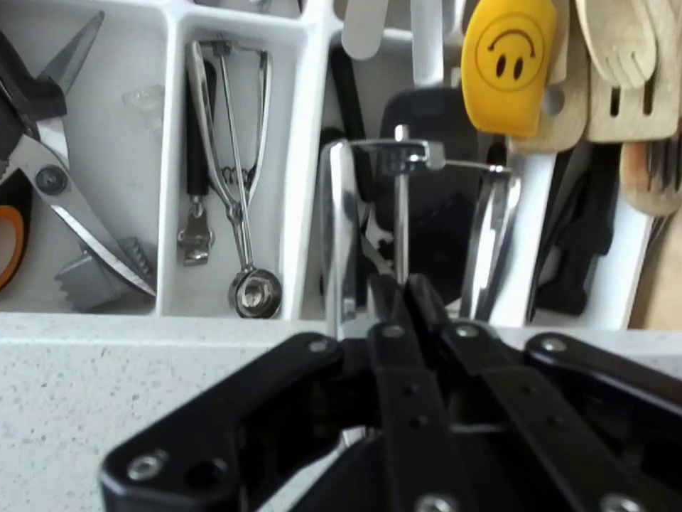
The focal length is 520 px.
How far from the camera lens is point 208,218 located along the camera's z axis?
0.380m

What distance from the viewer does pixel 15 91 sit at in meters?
0.295

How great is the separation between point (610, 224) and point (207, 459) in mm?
444

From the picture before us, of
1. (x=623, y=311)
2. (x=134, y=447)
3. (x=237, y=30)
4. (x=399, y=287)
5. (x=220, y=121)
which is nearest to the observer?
(x=134, y=447)

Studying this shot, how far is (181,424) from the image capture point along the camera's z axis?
0.306 feet

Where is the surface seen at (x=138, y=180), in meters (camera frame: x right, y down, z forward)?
(-0.149, -0.056, 0.374)

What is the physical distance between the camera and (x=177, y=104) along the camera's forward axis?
34.2 centimetres

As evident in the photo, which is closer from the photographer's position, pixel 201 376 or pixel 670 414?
pixel 670 414

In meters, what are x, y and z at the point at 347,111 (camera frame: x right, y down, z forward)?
(0.004, -0.107, 0.388)

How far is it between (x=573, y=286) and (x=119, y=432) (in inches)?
15.04

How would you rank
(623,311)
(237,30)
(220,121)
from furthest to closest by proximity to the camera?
(623,311) > (220,121) > (237,30)

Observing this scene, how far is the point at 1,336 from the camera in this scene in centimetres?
23.4

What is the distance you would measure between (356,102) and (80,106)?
0.197 metres

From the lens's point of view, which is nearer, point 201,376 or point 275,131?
point 201,376

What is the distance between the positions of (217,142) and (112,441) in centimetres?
20.9

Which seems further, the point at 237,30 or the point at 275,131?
the point at 275,131

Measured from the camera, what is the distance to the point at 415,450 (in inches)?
3.21

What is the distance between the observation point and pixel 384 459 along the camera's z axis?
0.262ft

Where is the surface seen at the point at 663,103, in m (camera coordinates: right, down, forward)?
(0.220, -0.105, 0.377)

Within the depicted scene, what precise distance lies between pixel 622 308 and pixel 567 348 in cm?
37.8

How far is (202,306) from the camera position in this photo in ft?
1.268

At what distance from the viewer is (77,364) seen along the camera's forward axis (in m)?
0.243

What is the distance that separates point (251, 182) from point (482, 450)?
314 millimetres
